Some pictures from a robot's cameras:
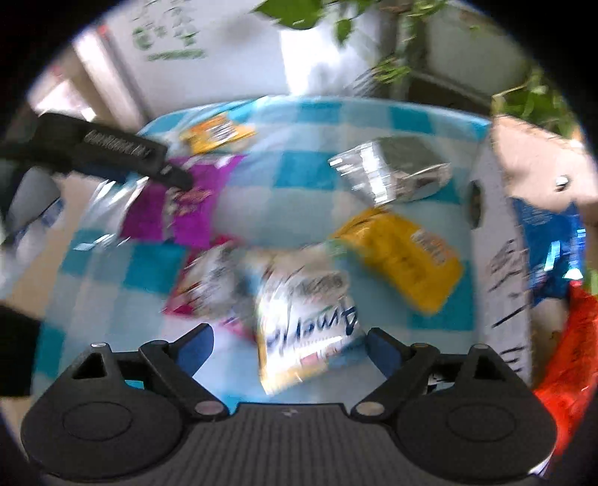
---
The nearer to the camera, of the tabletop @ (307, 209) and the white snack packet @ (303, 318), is the white snack packet.
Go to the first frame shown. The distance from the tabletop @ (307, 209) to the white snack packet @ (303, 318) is 111 mm.
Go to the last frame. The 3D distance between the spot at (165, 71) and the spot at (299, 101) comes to 319 mm.
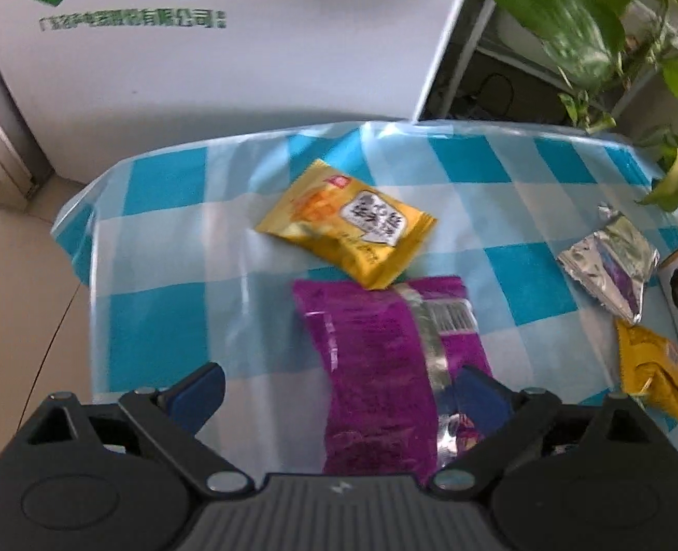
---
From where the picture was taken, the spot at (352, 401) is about 142 mm away.
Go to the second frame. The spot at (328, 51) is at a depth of 238 mm.
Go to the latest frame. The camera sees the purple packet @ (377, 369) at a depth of 149 mm.
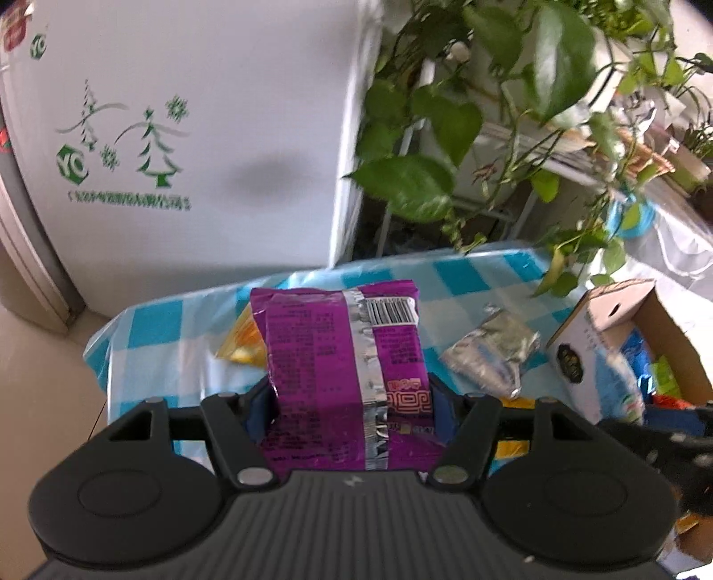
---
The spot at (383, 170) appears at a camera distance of 204 mm.
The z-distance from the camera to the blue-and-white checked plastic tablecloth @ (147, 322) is 274 mm.
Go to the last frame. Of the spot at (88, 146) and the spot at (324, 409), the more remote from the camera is the spot at (88, 146).
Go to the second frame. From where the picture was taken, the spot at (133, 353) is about 172 mm away.
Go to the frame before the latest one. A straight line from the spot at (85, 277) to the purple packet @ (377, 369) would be 246 mm long.
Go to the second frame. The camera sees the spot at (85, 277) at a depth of 260 mm.
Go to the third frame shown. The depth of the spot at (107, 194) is 302 mm.
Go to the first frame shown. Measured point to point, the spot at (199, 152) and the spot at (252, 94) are 169 mm apart.
